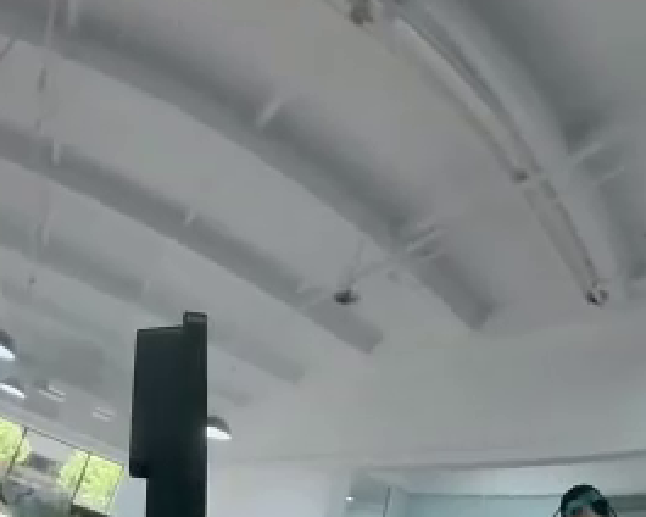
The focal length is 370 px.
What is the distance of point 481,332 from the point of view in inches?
156.20

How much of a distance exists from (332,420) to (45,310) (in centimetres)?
471.6

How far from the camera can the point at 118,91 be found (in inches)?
107.34

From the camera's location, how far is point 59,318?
15.704ft

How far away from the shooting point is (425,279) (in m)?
3.591

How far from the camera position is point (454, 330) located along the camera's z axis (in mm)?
4166

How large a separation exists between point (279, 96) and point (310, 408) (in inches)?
159.02

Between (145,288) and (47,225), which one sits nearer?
(47,225)

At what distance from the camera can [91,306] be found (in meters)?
4.653

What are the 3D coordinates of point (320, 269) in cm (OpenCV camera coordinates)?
(-2.3, 11.3, 411.0)

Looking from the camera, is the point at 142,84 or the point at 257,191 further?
the point at 257,191

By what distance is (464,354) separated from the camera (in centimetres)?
399.2

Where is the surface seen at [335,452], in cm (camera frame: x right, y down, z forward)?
(28.0, 237.6, 435.2)

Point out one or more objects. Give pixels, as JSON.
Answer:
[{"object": "handset", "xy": [171, 493]}]

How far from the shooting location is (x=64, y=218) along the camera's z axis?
3.763 meters

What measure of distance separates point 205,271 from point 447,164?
2736 mm

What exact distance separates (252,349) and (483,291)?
3159mm
